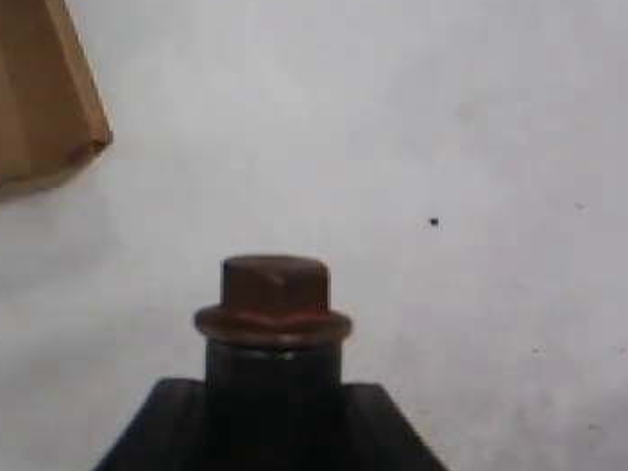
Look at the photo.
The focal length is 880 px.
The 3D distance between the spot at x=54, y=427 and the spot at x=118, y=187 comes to 7.7 cm.
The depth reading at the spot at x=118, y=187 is 28.3 cm.
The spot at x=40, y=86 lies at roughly 25.5 cm from the camera.
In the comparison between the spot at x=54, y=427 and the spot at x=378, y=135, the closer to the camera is the spot at x=54, y=427.
